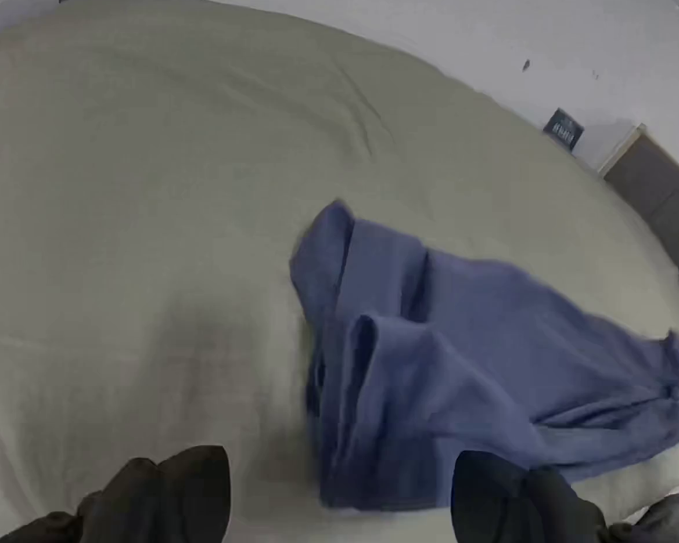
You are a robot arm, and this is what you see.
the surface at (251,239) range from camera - 18.9cm
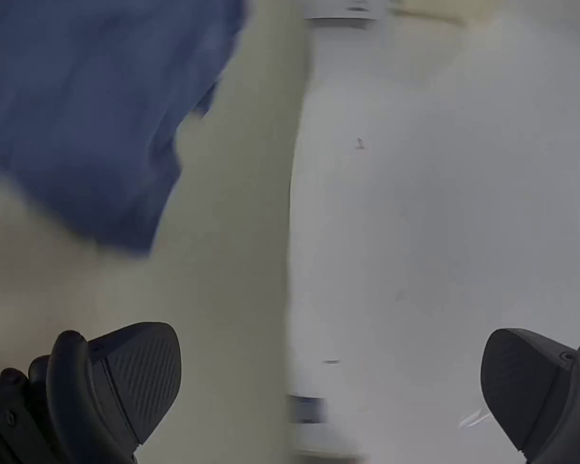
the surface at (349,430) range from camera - 113.5cm
